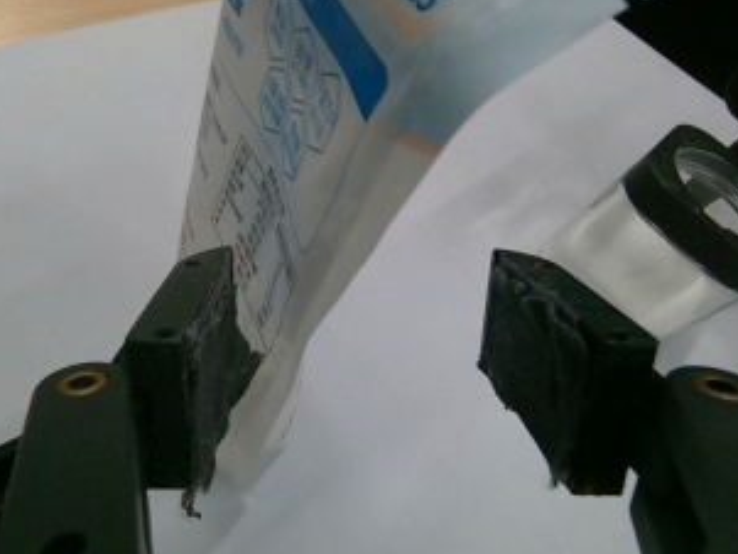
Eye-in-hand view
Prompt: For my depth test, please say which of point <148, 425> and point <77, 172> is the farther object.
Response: Point <77, 172>.

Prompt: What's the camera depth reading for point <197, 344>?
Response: 7.5 centimeters.

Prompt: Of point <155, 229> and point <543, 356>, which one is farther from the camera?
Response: Point <155, 229>.

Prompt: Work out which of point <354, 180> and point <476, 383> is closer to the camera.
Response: Point <354, 180>.

